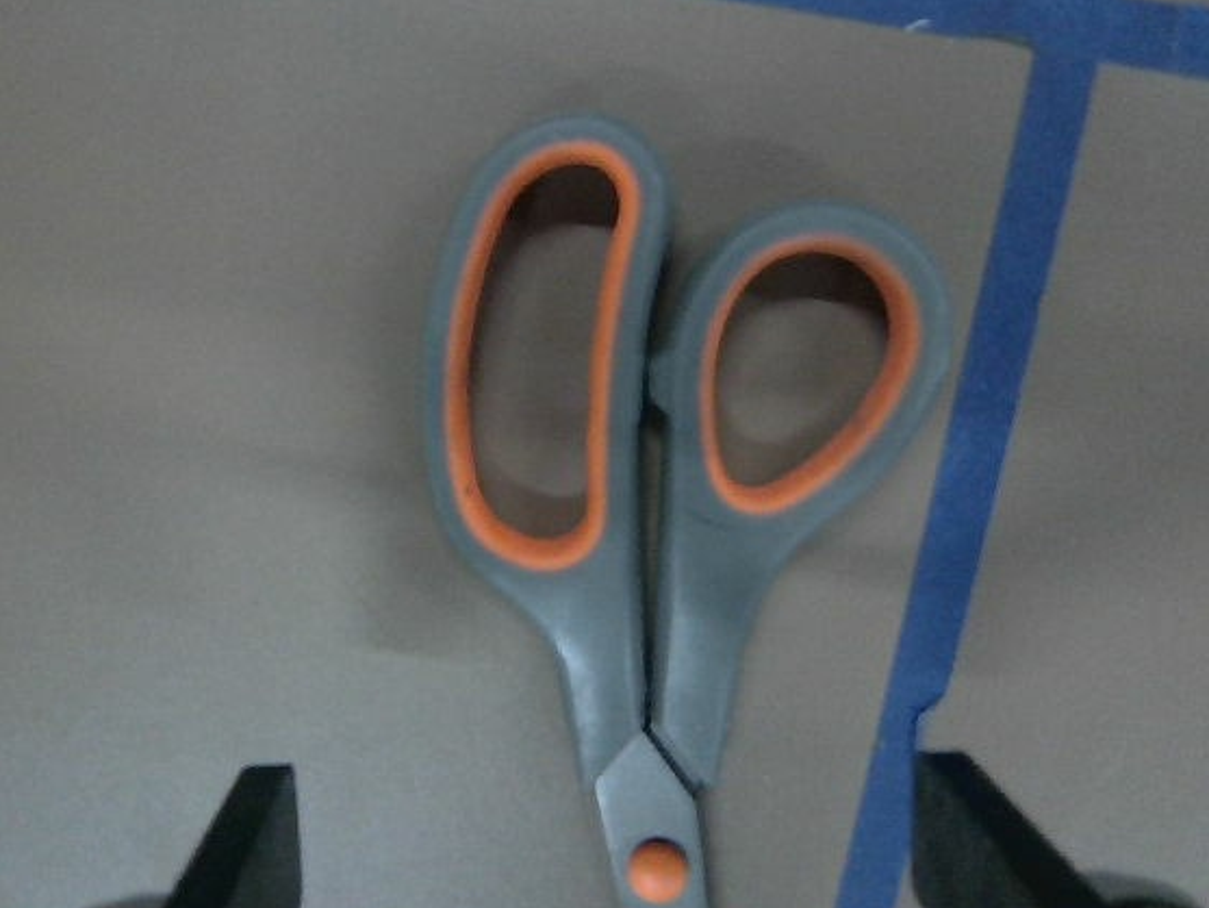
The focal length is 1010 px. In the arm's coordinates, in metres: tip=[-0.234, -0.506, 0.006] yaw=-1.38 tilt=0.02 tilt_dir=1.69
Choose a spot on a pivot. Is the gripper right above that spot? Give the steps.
Pivot: at (658, 872)
Spot straight below the gripper: (597, 767)
Error right in the picture ~ 0.010 m
Error up in the picture ~ -0.019 m
Picture right, in the arm's axes = (cos(yaw), sin(yaw)) = (cos(-1.38), sin(-1.38)) = (0.190, -0.982)
Picture up, in the arm's axes = (-sin(yaw), cos(yaw)) = (0.982, 0.190)
Move = error right * picture right + error up * picture up = 0.010 * (0.190, -0.982) + (-0.019) * (0.982, 0.190) = (-0.017, -0.013) m
Goal = tip + move = (-0.234, -0.506) + (-0.017, -0.013) = (-0.251, -0.519) m
Length of the move = sqrt((-0.017)**2 + (-0.013)**2) = 0.021 m
Lined up (within 0.02 m)? 0.021 >= 0.02, so no
